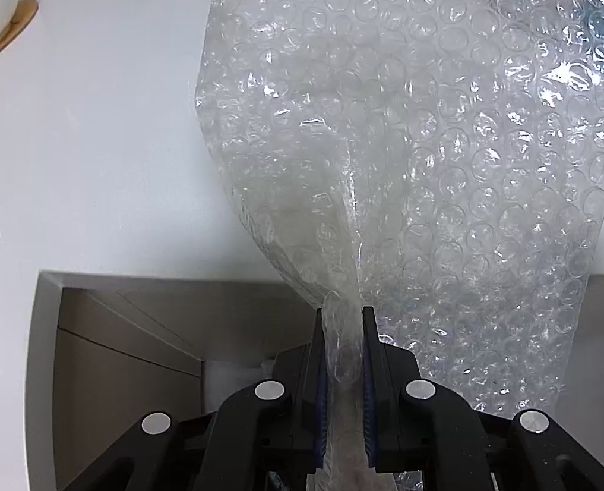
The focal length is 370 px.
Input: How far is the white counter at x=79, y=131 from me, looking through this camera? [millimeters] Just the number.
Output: 142
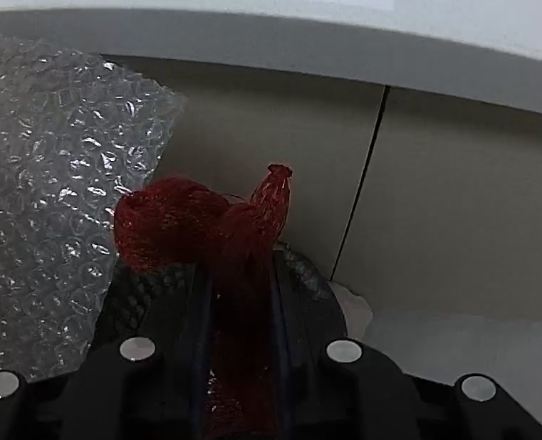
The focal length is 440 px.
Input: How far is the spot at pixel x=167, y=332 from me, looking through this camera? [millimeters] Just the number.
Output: 88
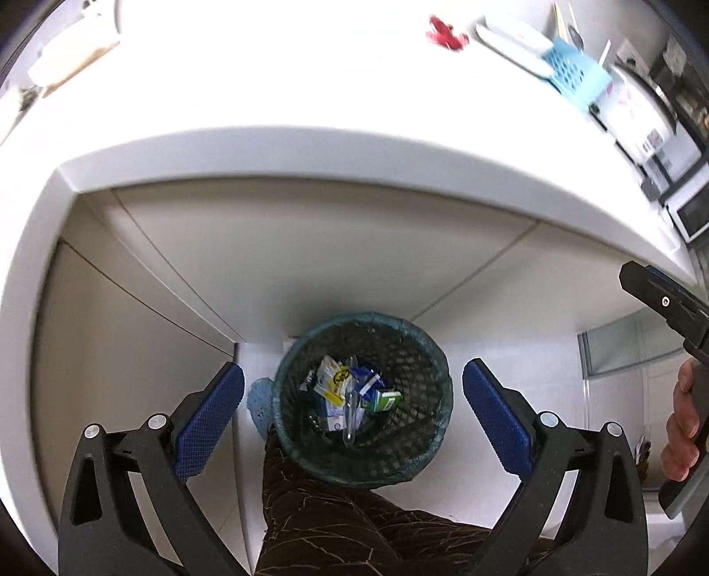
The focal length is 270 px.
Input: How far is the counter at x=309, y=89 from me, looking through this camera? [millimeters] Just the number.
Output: 127
